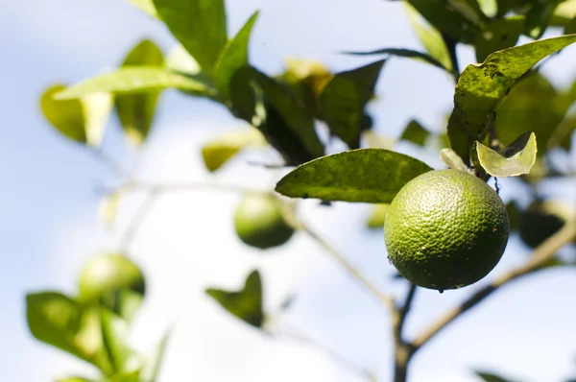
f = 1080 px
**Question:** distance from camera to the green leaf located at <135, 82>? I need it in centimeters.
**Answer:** 58.4

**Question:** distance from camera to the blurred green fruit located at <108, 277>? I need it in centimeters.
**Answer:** 76.9

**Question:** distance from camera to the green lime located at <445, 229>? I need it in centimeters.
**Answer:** 47.2

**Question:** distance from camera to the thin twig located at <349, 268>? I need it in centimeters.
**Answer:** 62.2

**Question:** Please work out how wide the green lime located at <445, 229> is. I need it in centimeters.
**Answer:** 5.2

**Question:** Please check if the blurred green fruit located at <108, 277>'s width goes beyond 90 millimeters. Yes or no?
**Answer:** no

